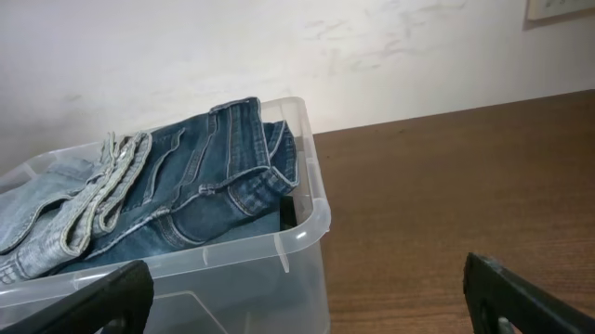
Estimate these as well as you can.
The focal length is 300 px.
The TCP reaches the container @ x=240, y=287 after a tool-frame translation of 4.1 centimeters left, 10.2 centimeters down and 9.2 centimeters forward.
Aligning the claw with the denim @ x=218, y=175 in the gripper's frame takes 6.9 centimeters left and 4.7 centimeters down.
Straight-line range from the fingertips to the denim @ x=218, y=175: 18.5 centimeters.
